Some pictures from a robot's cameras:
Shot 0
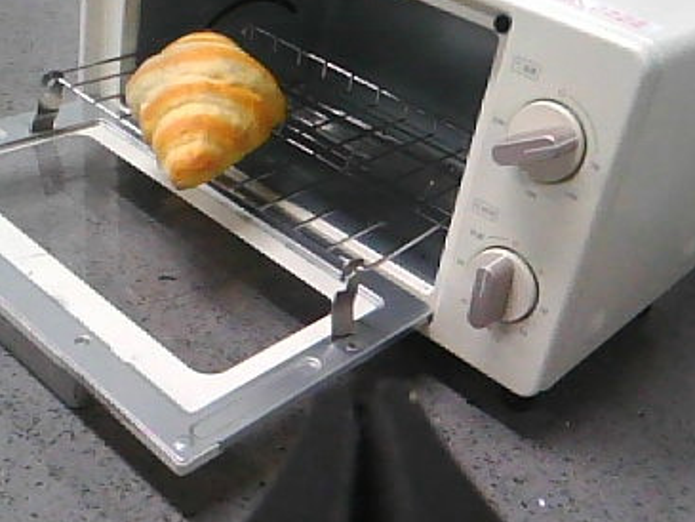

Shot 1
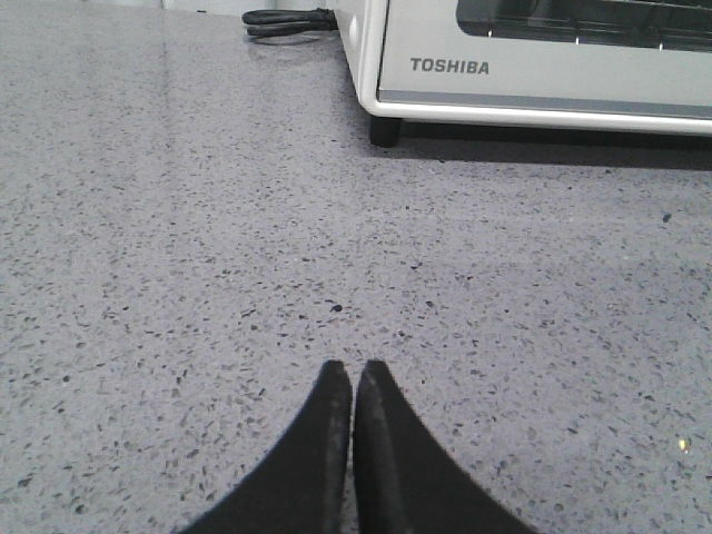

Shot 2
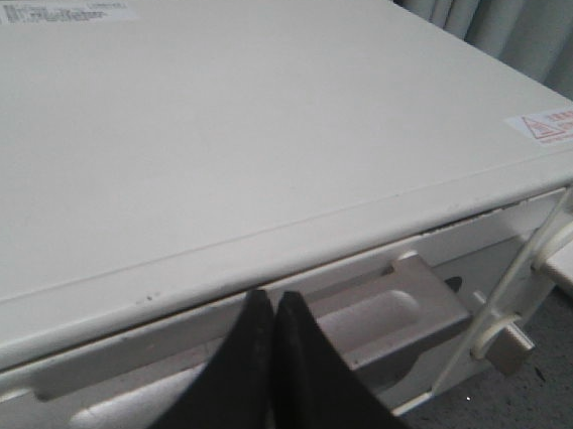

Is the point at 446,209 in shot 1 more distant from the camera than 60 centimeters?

no

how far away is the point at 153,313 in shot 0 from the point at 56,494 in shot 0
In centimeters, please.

11.8 centimeters

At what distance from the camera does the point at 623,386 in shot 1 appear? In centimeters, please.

17.1 centimeters

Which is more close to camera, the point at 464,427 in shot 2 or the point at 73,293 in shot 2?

the point at 73,293 in shot 2

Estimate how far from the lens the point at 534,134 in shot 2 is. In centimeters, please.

20.3 centimeters

